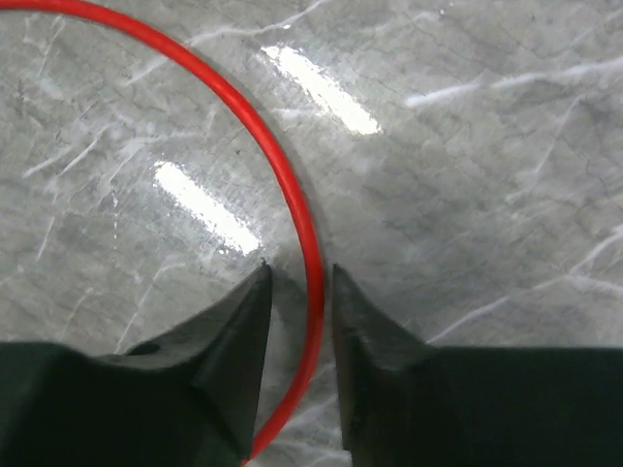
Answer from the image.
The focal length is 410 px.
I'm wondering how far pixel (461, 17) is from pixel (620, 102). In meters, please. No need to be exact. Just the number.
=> 0.06
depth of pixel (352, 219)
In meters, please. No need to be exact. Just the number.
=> 0.15
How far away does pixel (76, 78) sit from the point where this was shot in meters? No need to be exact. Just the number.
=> 0.15
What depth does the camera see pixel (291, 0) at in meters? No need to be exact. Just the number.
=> 0.14
